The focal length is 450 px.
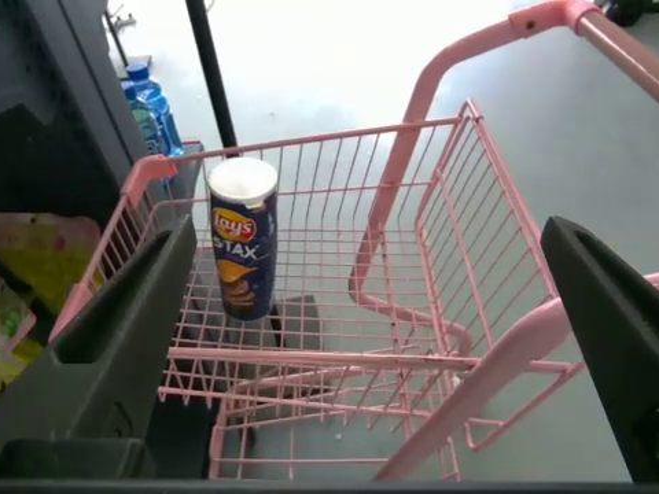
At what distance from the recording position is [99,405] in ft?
0.235

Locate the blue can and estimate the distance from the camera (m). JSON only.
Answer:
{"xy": [242, 236], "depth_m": 0.397}

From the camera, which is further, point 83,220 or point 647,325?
point 83,220

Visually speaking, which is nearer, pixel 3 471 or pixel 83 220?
pixel 3 471

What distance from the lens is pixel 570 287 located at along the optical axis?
0.107 meters

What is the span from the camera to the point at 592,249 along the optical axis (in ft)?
0.344

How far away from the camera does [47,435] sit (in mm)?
63

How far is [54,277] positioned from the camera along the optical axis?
1.666 feet

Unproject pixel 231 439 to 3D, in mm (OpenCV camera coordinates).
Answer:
(-186, 366, 850)

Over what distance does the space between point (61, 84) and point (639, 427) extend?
49.0cm

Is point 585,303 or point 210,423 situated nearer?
point 585,303

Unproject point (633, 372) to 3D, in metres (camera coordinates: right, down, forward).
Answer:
(0.056, 0.023, 0.082)

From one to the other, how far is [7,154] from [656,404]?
567 millimetres

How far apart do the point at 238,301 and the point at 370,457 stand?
54.2 cm

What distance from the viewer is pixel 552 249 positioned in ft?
0.386

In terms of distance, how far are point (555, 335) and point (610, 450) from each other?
2.801 ft

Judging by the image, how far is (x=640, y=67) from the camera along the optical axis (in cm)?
32.7

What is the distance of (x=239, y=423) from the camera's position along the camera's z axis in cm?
86.3
